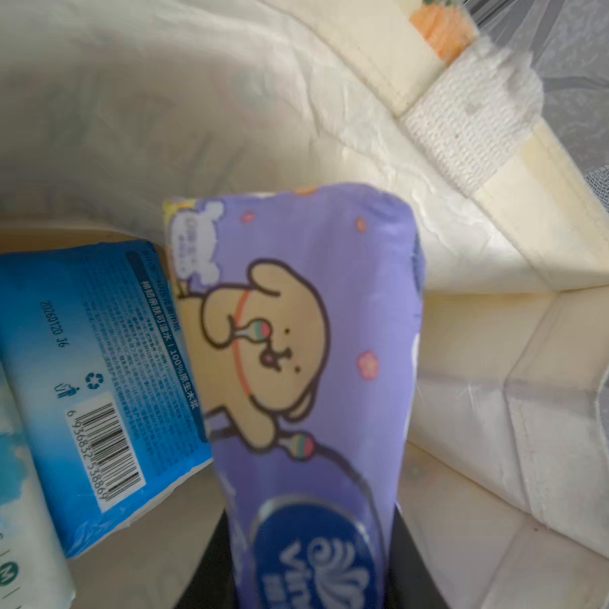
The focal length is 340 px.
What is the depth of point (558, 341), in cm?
13.5
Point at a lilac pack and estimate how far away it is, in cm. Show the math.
Location: (295, 271)
Edge pixels: (203, 411), (413, 390)
Apparent size = √((413 − 203)² + (411 − 390)²) = 211 px
Real size ≈ 3.8 cm
Distance from the camera = focal length × real size ÷ apparent size = 340 × 3.8 ÷ 211 = 6.1 cm
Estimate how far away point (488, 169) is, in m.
0.11
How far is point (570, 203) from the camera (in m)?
0.12
